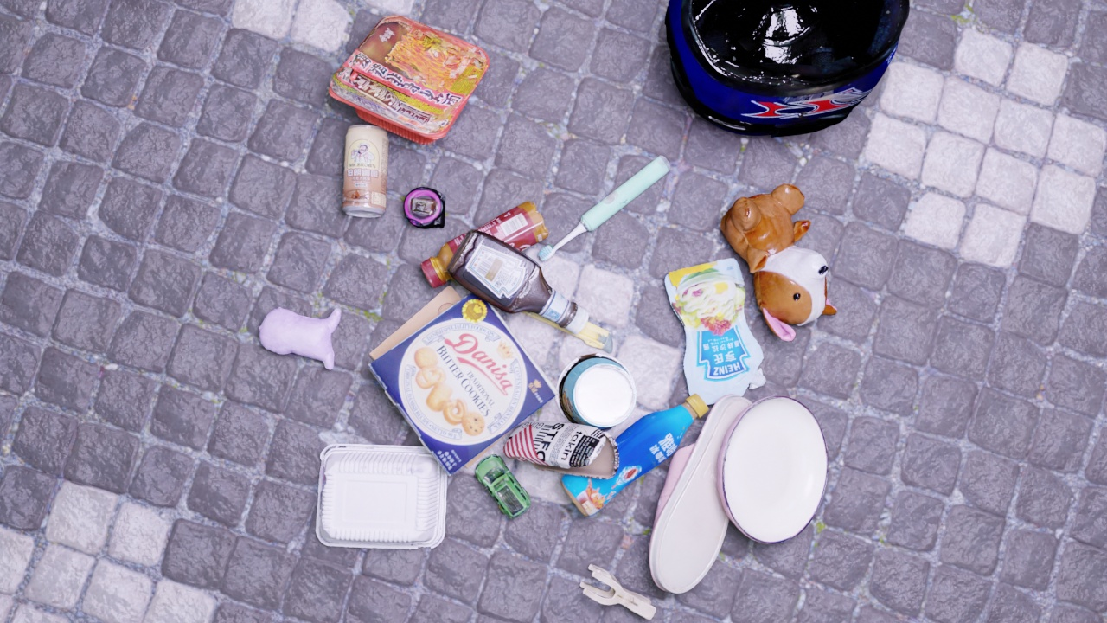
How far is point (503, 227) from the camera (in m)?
1.05
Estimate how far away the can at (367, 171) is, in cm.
108.1
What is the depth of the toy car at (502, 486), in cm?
106.7
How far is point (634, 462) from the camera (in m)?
1.03
